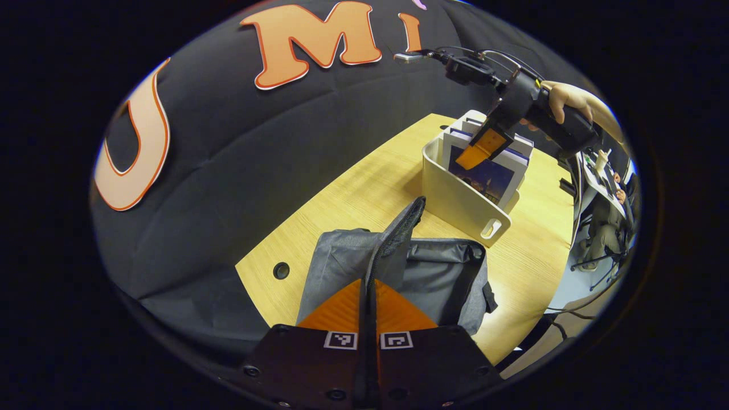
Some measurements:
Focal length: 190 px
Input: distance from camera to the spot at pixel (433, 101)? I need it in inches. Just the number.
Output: 27.9
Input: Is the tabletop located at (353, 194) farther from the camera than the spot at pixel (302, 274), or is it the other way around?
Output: tabletop located at (353, 194)
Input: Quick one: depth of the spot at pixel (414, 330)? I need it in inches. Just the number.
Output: 2.6
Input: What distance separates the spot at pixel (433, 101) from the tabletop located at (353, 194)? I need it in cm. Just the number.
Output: 68.9
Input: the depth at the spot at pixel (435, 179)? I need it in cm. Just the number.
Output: 35.4
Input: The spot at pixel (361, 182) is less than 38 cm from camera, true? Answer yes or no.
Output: no
